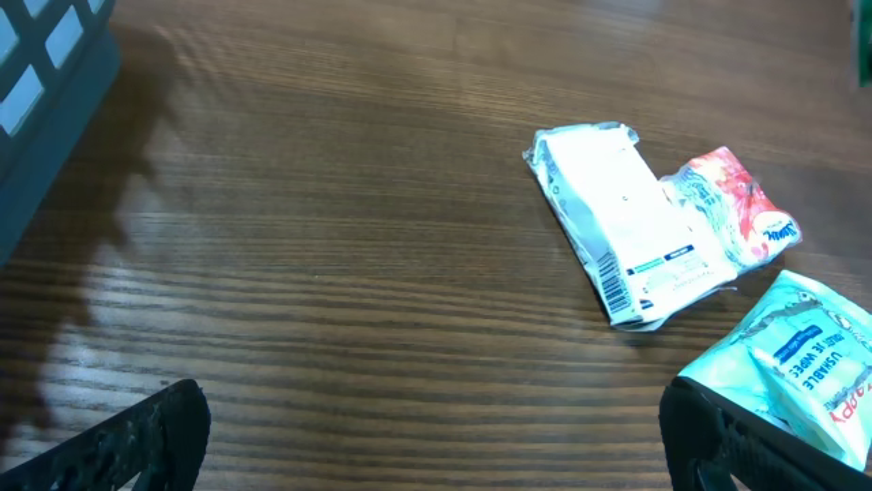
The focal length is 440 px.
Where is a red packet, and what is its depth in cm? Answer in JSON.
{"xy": [730, 205], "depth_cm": 25.6}
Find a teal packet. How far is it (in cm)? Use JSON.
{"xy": [804, 356], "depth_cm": 19.1}
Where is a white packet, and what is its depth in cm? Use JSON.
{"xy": [627, 224], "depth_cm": 23.5}
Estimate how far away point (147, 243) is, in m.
0.20
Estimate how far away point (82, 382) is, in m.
0.17
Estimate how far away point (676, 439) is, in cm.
8.7
